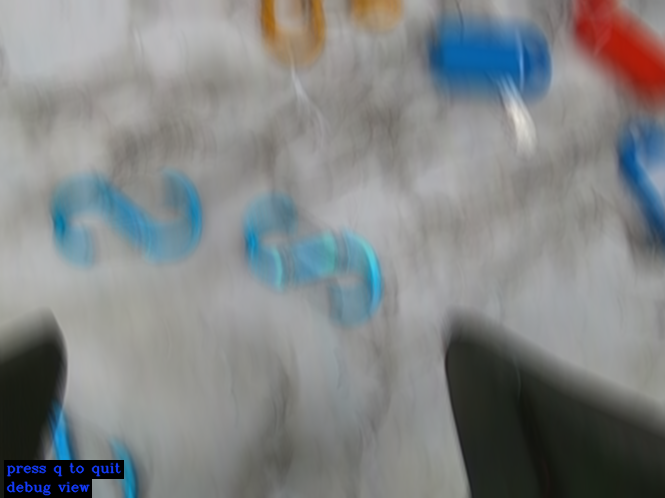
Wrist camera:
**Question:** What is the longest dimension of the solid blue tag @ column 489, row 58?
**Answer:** 1.9 inches

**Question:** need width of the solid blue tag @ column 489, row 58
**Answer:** 0.9 inches

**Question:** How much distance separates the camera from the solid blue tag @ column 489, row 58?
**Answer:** 9.6 inches

